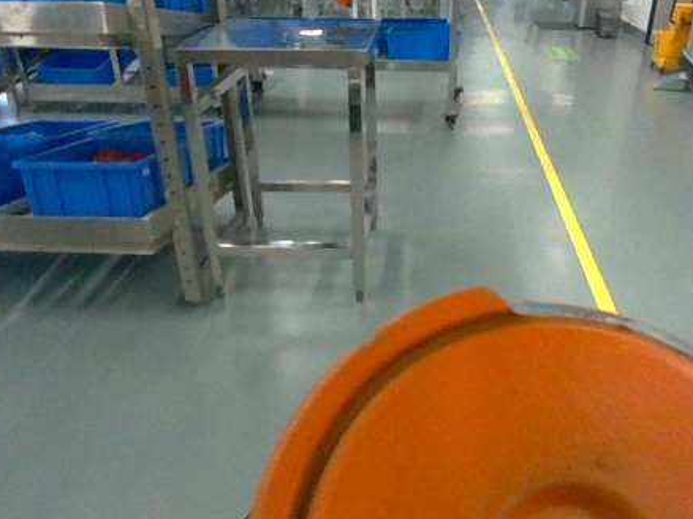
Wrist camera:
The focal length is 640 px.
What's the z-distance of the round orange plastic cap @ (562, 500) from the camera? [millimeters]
77
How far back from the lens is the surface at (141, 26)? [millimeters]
1723
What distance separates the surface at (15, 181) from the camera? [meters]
2.093
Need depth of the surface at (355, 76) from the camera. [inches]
70.5
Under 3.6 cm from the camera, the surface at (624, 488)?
no
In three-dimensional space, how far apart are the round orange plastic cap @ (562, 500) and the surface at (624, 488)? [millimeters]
8
